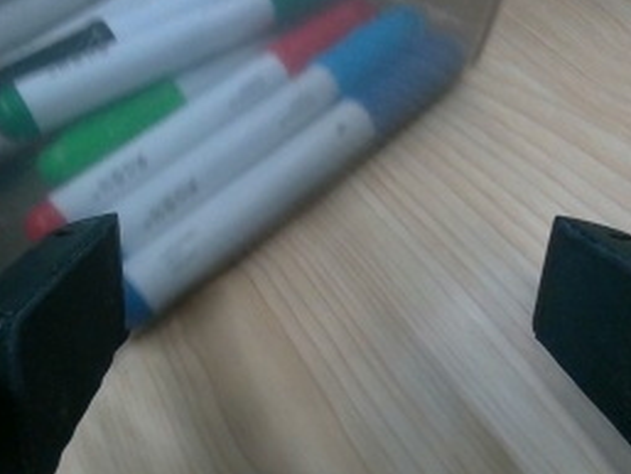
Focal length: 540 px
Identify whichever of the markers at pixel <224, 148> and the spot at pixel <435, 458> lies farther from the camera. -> The markers at pixel <224, 148>
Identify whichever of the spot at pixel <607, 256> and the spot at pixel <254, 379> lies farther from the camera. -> The spot at pixel <254, 379>
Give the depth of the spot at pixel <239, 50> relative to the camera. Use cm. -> 16.2 centimetres
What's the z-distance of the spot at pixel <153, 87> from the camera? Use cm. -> 15.1 centimetres
